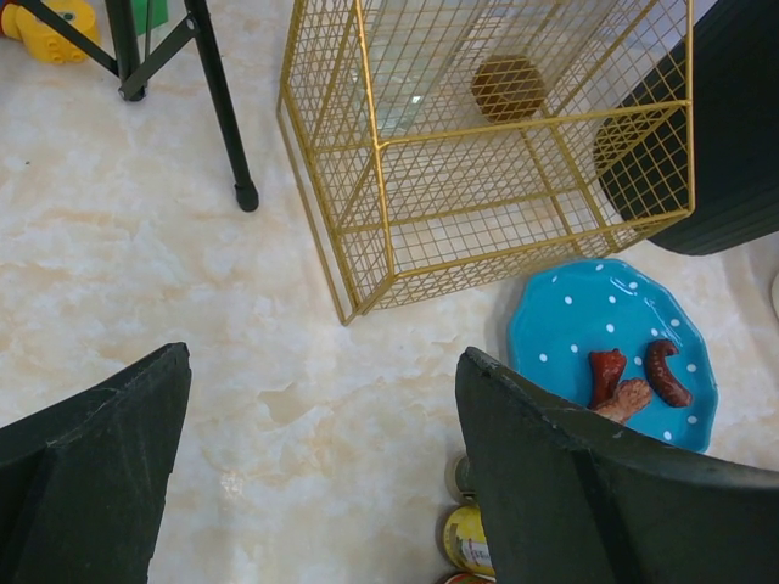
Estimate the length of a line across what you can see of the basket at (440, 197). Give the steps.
True span ≈ 33.8 cm
Edges: (291, 161), (691, 161)
Apparent span = 691 - 291 = 400 px
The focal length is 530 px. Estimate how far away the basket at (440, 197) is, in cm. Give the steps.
Distance from the camera = focal length · true span / apparent span = 530 · 33.8 / 400 = 44.8 cm
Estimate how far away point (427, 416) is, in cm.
42.0
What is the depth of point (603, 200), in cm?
53.6
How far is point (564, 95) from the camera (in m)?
0.55
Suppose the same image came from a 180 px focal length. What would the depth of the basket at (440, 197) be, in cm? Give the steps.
Distance from the camera = focal length · true span / apparent span = 180 · 33.8 / 400 = 15.2 cm
